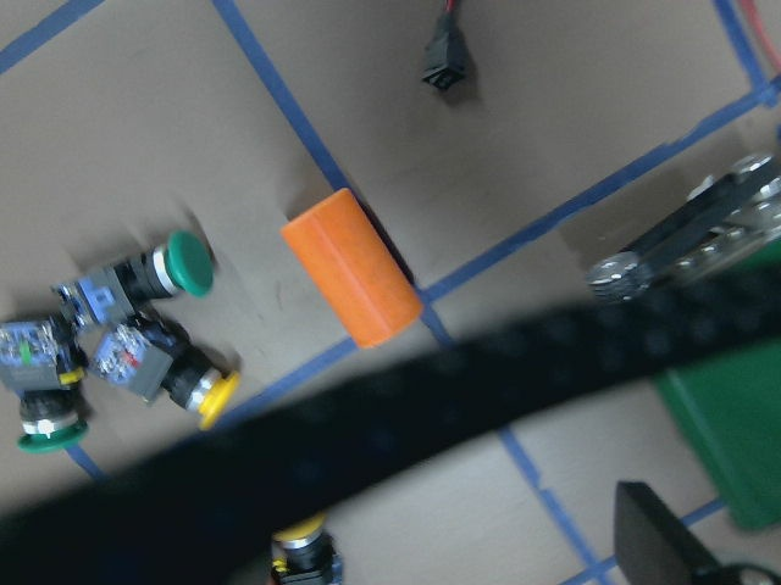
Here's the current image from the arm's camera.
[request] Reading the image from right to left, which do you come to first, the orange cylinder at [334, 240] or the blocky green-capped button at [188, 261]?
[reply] The orange cylinder.
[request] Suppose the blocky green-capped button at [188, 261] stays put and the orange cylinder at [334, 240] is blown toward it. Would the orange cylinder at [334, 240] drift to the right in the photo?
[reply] No.
